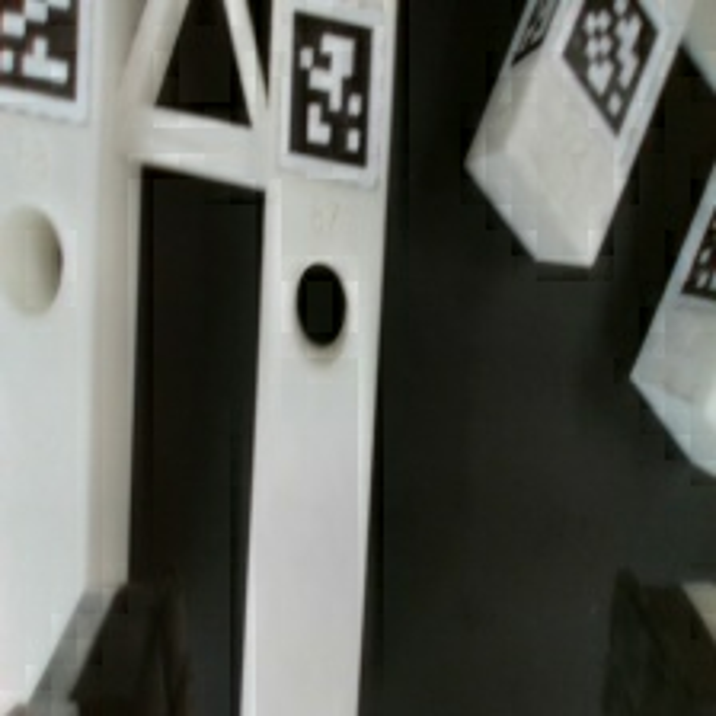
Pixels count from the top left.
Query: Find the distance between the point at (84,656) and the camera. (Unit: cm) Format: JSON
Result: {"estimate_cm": 7.0}
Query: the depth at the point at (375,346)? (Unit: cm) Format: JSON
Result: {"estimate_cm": 12.9}
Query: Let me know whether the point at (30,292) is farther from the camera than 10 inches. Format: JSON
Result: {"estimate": false}
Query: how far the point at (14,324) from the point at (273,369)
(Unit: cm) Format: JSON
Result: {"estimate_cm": 6.1}
